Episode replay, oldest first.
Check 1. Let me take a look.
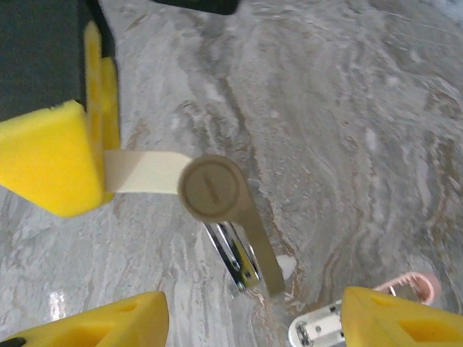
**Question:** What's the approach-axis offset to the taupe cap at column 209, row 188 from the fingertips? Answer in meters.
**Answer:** The taupe cap at column 209, row 188: 0.031 m.

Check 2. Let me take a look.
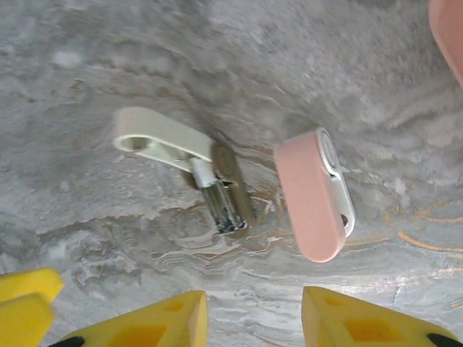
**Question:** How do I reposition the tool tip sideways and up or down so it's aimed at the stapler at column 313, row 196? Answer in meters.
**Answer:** It needs 0.029 m to the right and 0.005 m up.

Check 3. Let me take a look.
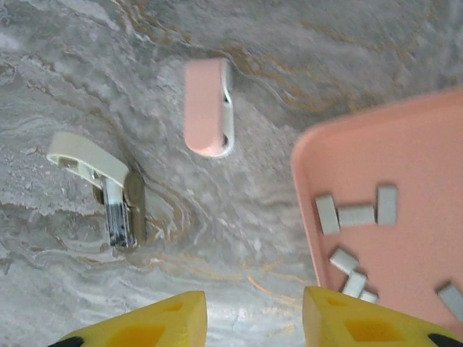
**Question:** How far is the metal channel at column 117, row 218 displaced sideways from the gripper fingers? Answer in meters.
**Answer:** I'd say 0.101 m to the left.

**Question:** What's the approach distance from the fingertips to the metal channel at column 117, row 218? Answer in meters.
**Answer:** Around 0.127 m forward.

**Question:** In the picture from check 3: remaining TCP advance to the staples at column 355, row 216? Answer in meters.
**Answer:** The staples at column 355, row 216 are 0.116 m ahead.

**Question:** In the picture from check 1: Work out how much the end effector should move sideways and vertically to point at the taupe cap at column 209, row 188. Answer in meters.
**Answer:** 0.016 m to the left and 0.024 m up in the tool frame.

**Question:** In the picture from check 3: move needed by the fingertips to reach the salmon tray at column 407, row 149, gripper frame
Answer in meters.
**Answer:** I'd say 0.105 m to the right, 0.008 m up and 0.128 m forward.

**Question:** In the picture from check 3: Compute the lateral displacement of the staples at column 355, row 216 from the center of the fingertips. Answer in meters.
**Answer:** 0.072 m to the right.

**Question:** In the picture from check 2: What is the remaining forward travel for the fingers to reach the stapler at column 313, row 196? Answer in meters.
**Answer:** 0.063 m.

